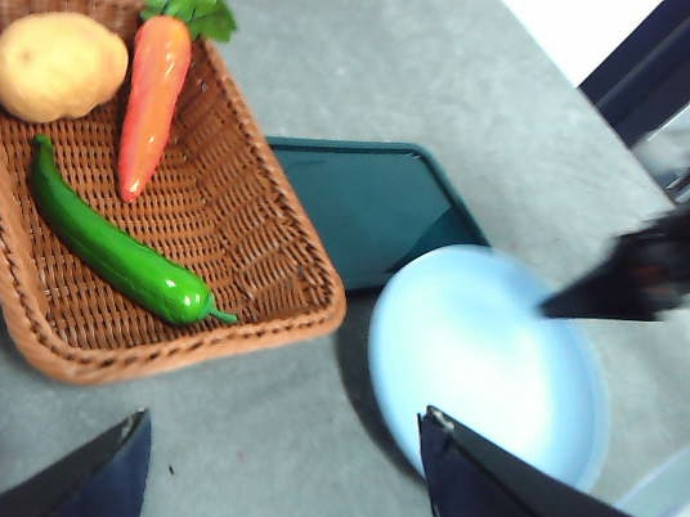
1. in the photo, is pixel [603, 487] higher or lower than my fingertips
Pixel [603, 487] is lower in the photo.
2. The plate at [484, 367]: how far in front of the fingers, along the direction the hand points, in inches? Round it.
13in or so.
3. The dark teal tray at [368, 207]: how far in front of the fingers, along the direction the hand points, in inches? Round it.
17in or so.
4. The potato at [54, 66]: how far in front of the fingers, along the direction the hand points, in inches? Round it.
11in or so.
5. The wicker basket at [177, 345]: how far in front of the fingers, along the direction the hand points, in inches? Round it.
6in or so.
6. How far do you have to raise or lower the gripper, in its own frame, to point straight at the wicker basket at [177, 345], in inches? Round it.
It's 2in down.
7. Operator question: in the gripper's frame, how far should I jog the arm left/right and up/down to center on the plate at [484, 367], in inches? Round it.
You'd move 6in right and 6in down.
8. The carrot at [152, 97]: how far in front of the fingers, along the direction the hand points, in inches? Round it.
12in or so.
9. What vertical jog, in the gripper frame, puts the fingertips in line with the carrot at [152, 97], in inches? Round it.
Shift 3in up.
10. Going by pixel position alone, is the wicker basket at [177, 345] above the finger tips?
Yes.
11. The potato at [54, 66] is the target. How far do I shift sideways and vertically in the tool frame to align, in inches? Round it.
Go 6in left and 3in up.
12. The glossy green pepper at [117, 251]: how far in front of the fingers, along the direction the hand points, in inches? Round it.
8in or so.
